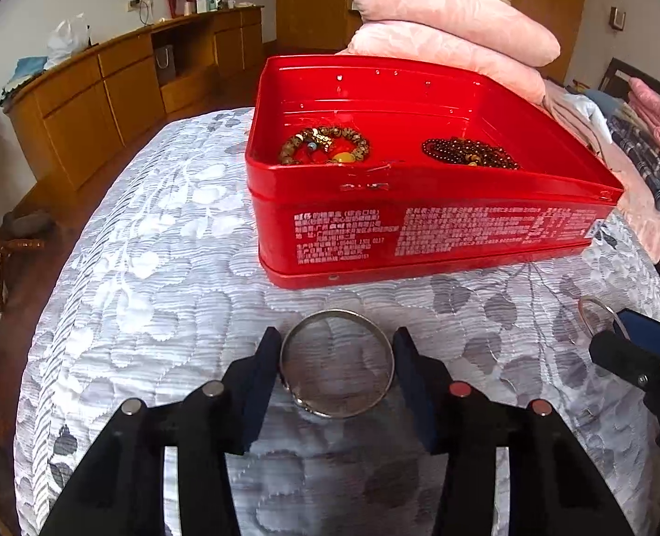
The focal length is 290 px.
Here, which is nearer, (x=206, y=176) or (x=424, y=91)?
(x=206, y=176)

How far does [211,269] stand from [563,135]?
29.0 centimetres

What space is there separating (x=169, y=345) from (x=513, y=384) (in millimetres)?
167

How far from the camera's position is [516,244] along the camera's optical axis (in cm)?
13.8

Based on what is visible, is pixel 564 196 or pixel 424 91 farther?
pixel 424 91

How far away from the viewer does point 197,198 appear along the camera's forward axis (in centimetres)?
18.5

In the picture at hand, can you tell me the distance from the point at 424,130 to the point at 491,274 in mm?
183

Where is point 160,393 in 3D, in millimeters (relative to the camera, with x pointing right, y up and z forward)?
(-77, -57, 104)

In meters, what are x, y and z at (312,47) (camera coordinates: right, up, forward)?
(-0.251, 2.875, 2.943)

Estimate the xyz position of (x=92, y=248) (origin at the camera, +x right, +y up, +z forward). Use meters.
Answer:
(-0.171, 0.013, 0.154)

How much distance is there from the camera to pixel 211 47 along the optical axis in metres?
1.480

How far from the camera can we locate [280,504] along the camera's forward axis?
81 millimetres

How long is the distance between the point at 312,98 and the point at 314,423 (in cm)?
28.9

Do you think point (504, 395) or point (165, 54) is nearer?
point (504, 395)

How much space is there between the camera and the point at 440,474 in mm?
88

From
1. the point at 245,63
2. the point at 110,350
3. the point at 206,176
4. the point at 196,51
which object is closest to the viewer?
the point at 110,350

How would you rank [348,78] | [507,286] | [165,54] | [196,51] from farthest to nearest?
[196,51] → [165,54] → [348,78] → [507,286]

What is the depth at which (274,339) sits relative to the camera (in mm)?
117

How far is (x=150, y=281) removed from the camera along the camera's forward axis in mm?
141

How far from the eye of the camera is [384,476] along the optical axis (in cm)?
8.9

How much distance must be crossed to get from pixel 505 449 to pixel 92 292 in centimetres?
23.7

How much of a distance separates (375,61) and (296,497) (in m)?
0.344

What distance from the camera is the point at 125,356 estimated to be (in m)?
0.113
